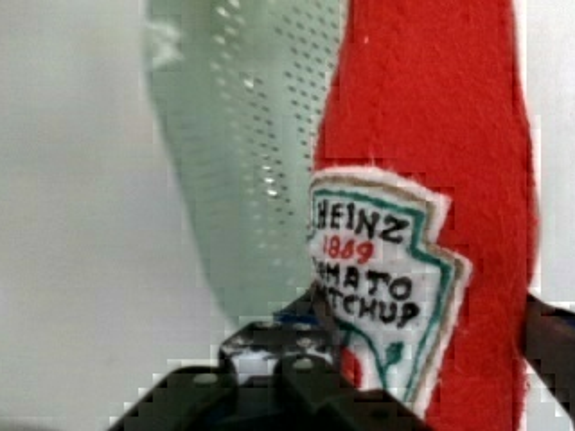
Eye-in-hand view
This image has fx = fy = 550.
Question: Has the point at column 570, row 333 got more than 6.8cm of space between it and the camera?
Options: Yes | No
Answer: Yes

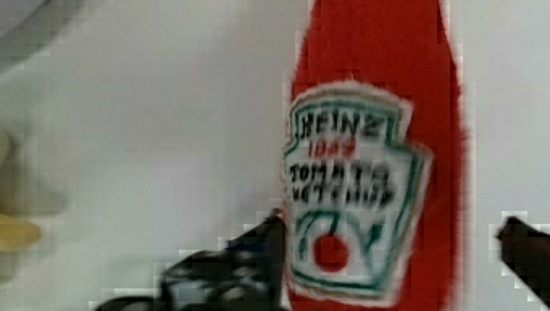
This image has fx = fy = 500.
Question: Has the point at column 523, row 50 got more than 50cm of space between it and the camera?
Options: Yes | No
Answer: No

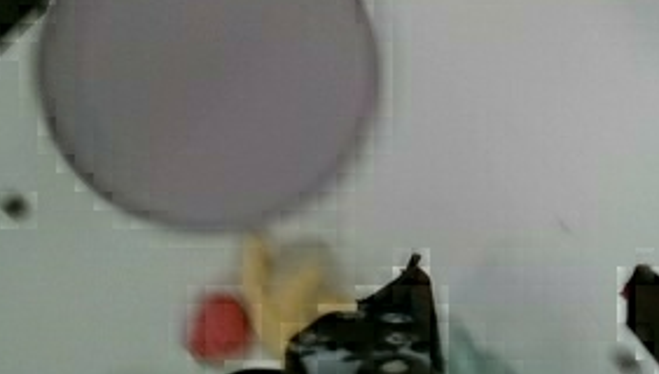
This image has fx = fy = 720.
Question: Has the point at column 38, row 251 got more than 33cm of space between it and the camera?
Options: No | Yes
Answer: Yes

